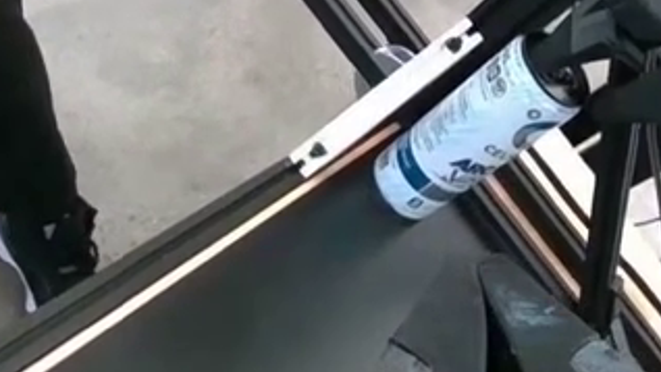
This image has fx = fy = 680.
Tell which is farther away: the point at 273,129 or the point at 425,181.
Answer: the point at 273,129
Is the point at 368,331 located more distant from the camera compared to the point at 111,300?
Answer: yes
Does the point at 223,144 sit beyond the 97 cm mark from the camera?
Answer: yes
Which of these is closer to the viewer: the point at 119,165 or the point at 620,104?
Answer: the point at 620,104
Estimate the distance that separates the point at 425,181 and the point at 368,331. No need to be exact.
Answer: roughly 10 cm
